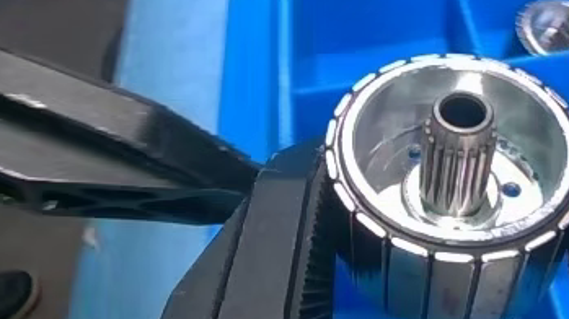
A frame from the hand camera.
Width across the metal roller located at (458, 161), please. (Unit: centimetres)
Approximately 3.2 centimetres.
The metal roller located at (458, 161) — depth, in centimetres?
Approximately 8.0 centimetres.
